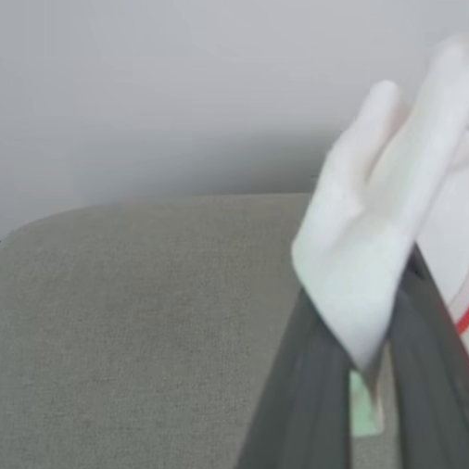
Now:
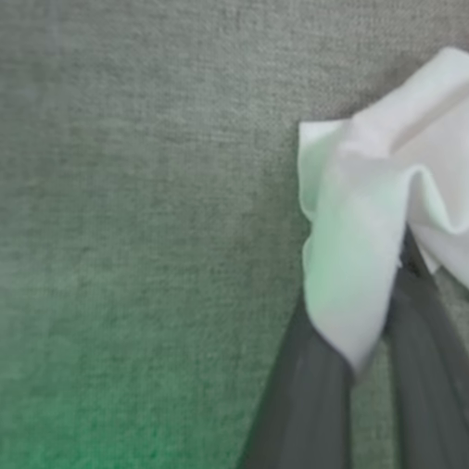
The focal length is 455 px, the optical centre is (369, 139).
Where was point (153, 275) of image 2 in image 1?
out of view
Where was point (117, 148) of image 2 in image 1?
out of view
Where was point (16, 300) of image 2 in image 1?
out of view
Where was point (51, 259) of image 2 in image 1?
out of view
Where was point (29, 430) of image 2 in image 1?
out of view
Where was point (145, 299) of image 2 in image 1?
out of view
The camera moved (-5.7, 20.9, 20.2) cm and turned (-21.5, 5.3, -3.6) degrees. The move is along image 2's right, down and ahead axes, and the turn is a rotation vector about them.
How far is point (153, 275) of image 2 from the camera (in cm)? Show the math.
In image 1: out of view, so can't triangulate
Estimated depth ≈ 8.2 cm
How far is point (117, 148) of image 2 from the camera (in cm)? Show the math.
In image 1: out of view, so can't triangulate
Estimated depth ≈ 8.3 cm
